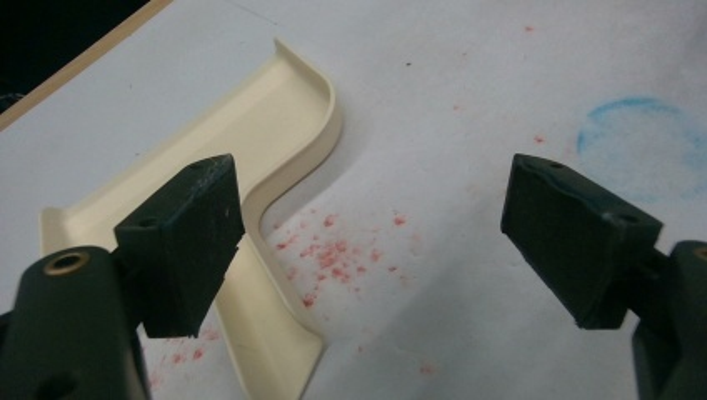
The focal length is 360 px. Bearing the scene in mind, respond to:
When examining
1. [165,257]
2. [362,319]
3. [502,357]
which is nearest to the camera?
[165,257]

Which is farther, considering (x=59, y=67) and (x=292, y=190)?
(x=59, y=67)

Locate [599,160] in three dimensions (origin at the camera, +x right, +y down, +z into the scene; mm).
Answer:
(97, -16, 141)

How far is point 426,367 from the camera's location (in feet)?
0.408

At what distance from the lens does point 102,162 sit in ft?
0.811

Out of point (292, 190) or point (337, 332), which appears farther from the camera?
point (292, 190)

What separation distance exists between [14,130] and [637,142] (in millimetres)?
440

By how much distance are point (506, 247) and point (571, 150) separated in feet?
0.166

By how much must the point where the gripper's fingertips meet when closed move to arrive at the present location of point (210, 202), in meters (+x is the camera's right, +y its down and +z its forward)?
(-0.039, 0.005, -0.022)

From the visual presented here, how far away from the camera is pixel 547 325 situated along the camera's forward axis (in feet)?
0.392

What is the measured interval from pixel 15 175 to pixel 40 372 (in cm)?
31.7

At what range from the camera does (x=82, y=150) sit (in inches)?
10.33

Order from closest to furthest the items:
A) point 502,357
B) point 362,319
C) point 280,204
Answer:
point 502,357, point 362,319, point 280,204

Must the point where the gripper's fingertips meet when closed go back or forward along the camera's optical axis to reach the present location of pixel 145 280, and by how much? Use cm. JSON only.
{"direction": "back", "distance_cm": 3.7}

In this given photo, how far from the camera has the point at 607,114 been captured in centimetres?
15.0

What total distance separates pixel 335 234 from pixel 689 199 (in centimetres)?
13.1

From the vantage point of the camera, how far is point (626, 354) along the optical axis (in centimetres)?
11.0

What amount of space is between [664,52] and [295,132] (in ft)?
0.572

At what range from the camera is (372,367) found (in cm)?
13.0

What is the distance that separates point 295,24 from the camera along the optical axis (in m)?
0.258

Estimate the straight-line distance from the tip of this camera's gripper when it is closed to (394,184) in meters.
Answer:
0.059

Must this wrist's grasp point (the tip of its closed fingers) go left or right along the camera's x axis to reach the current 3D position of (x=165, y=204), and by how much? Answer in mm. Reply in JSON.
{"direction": "left", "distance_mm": 44}

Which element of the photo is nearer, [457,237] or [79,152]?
[457,237]

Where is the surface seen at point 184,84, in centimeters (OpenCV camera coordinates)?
(-12.5, -8.6, 26.5)

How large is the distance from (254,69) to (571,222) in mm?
224

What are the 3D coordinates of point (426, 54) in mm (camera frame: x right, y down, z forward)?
(40, -81, 201)

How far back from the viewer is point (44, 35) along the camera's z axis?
136.5cm
